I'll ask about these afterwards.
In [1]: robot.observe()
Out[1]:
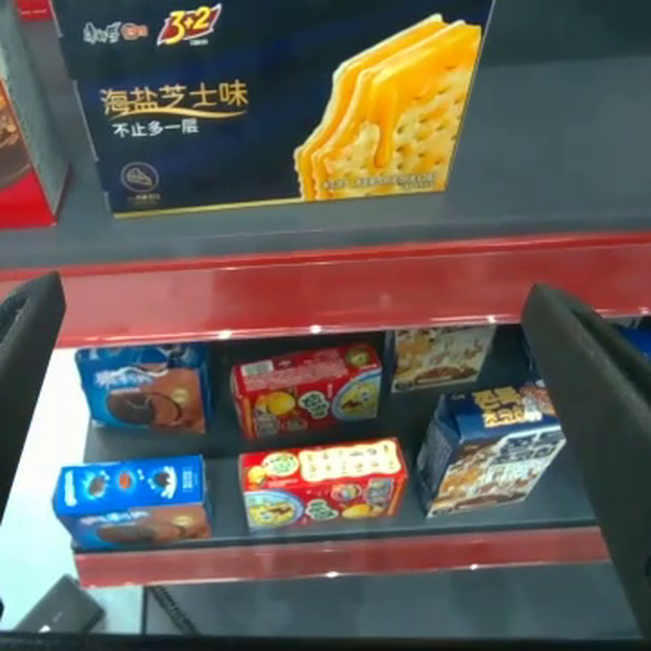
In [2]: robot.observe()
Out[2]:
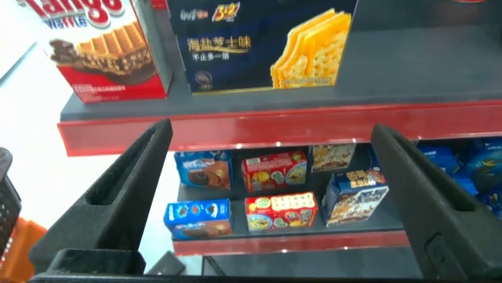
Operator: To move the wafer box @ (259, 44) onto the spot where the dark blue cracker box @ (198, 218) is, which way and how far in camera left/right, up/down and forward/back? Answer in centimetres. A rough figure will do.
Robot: Left 11 cm, down 23 cm and forward 26 cm
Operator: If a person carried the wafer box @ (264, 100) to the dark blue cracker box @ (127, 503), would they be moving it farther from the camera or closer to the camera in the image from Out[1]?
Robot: Farther
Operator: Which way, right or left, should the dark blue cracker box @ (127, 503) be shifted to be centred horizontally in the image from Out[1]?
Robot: Right
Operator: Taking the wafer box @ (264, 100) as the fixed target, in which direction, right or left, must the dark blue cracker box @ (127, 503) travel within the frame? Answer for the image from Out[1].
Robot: Right
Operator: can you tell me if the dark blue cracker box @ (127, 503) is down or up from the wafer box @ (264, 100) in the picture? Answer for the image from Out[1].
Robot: Down
